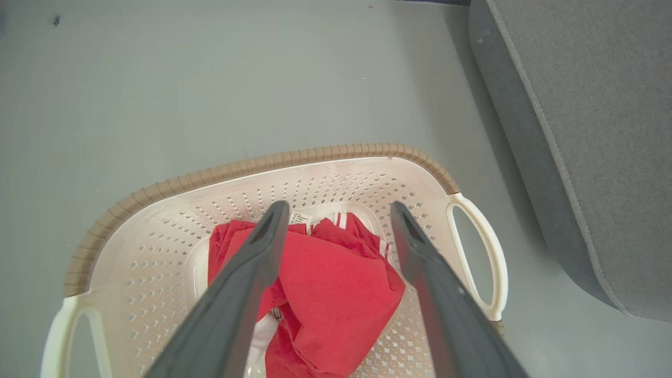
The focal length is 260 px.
Operator: Which is nearer to the camera, would you say: the point at x=478, y=333 or the basket at pixel x=262, y=162?
(A) the point at x=478, y=333 (B) the basket at pixel x=262, y=162
Robot: (A)
Operator: Depth reading at the point at x=412, y=238, in inches?
Robot: 4 inches.
Operator: Please tell me the depth of the point at x=149, y=263 as seen from the camera.
(A) 4 inches (B) 2 inches (C) 14 inches (D) 8 inches
Robot: (D)
